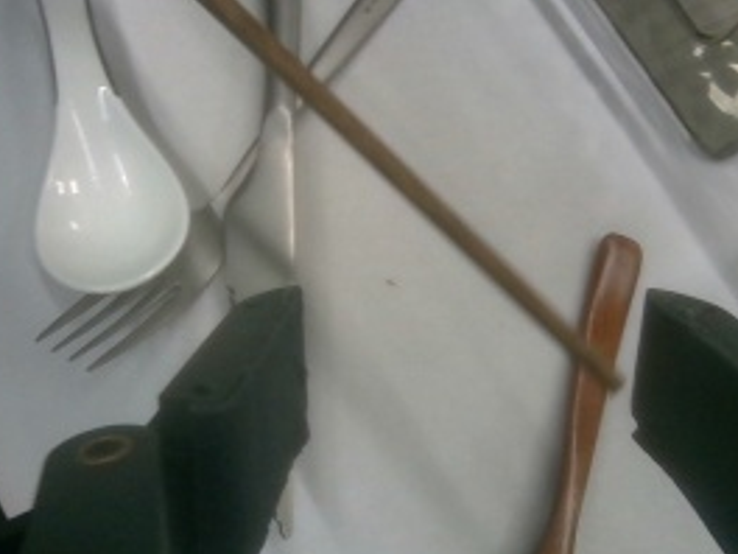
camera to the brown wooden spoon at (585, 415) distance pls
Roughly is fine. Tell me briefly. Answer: About 19 cm.
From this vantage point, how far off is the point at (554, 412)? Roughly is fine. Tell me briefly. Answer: 20 cm or so.
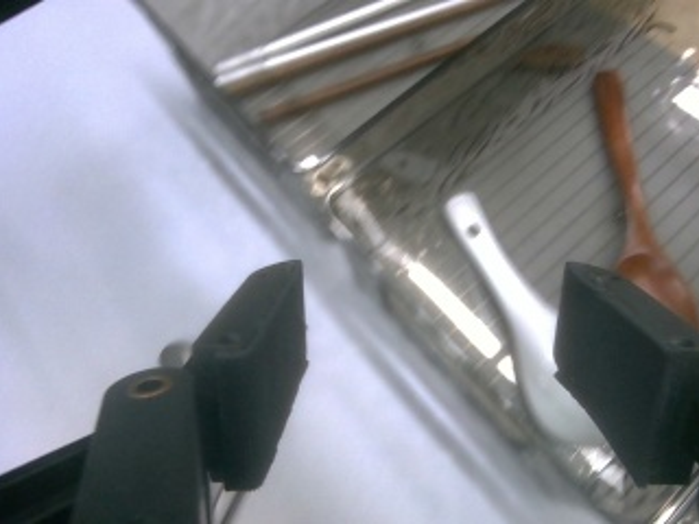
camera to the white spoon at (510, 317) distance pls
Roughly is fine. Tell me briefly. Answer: About 22 cm.
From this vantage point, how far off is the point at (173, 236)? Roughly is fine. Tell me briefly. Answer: 28 cm or so.
